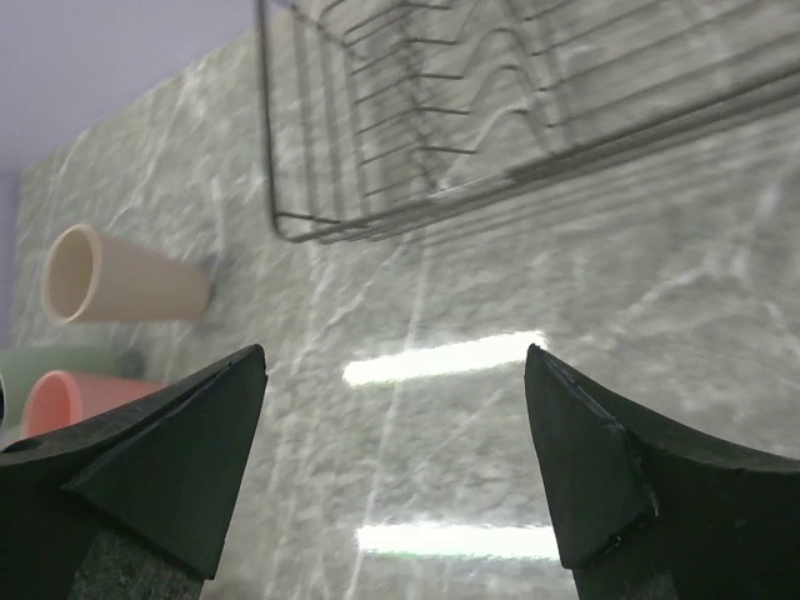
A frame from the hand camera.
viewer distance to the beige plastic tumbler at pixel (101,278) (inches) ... 16.2
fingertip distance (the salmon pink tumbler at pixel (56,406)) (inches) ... 17.4
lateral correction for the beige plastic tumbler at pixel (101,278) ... left
